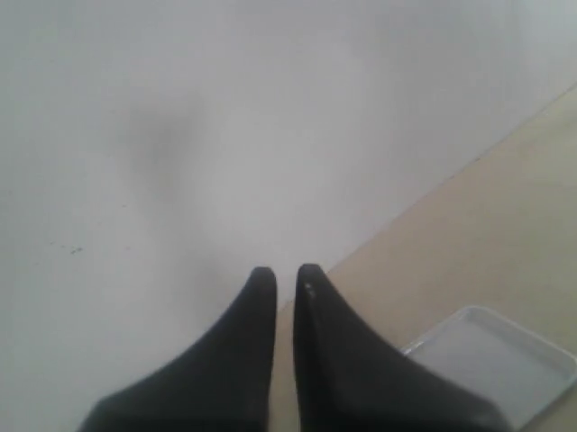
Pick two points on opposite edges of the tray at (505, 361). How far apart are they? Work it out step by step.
Real size ~ 18.6 cm
Opposite edges: (441, 322), (555, 400)
Size in the image = sqrt((555 - 441)**2 + (400 - 322)**2) = 138 px
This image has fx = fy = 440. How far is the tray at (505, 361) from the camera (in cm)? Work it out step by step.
Distance = focal length * real size / size in the image = 440 * 18.6 / 138 = 59.3 cm
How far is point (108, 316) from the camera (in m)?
0.71
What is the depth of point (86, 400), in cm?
71.3
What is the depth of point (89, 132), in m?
0.64
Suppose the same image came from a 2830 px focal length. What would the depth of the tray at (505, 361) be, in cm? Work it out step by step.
Distance = focal length * real size / size in the image = 2830 * 18.6 / 138 = 381.4 cm
